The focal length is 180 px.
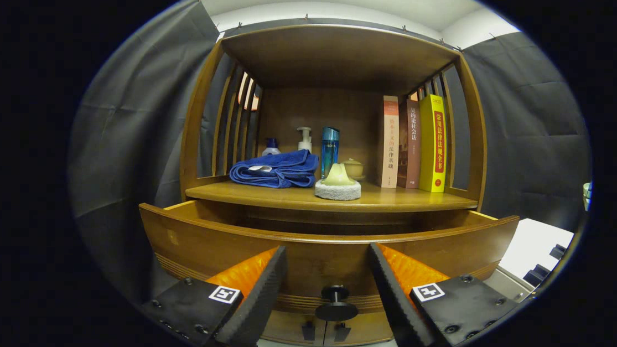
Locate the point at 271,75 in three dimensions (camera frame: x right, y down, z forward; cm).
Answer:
(-14.5, -41.1, 56.7)

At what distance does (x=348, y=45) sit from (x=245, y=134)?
45.6cm

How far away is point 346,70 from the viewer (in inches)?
19.88

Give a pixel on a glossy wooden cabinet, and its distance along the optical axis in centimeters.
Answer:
[332,60], 45.0 centimeters

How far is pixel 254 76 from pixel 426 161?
2.177 ft

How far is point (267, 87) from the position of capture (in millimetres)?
671

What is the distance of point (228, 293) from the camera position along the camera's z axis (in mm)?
66

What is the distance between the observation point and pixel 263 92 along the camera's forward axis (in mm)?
684

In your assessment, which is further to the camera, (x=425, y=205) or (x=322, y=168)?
(x=322, y=168)

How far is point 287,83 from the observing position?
25.01 inches

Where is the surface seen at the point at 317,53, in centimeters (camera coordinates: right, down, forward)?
(1.4, -40.1, 41.6)

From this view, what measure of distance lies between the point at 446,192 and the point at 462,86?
329 mm

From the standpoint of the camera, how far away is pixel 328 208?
11.07 inches

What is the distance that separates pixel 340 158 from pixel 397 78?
412 millimetres

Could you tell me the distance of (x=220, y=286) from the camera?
0.071 metres

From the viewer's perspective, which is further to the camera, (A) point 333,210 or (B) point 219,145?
(B) point 219,145

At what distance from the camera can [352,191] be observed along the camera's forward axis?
0.307 metres

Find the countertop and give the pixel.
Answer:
[398, 199]

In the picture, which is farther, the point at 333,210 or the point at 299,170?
the point at 299,170
